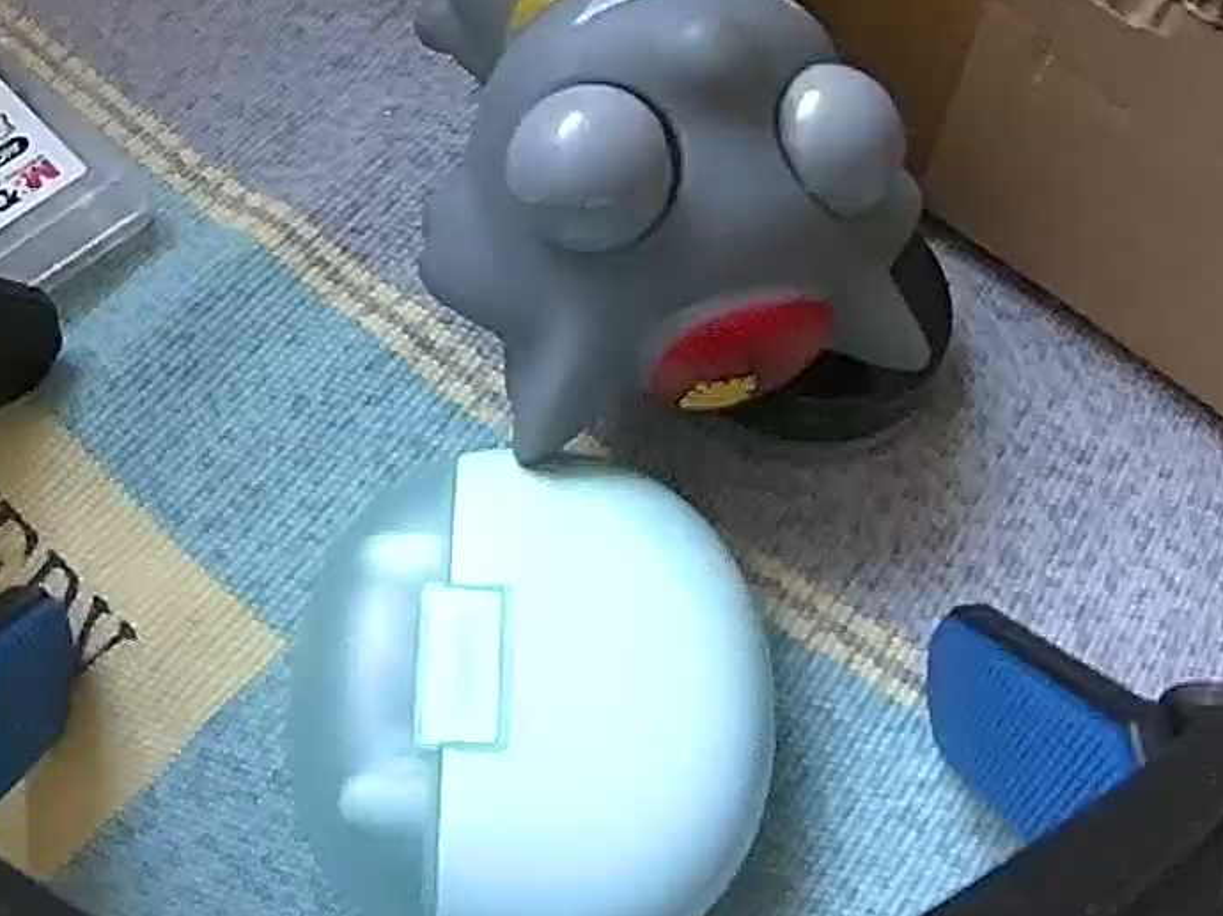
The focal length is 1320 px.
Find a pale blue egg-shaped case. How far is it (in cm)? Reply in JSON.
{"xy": [532, 721], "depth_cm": 12.4}
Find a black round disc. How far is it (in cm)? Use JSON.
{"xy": [832, 390], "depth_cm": 15.7}
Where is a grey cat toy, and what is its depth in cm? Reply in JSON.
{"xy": [654, 135], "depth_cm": 12.8}
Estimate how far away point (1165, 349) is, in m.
0.16
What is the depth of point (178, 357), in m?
0.17
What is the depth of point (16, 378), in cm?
16.1
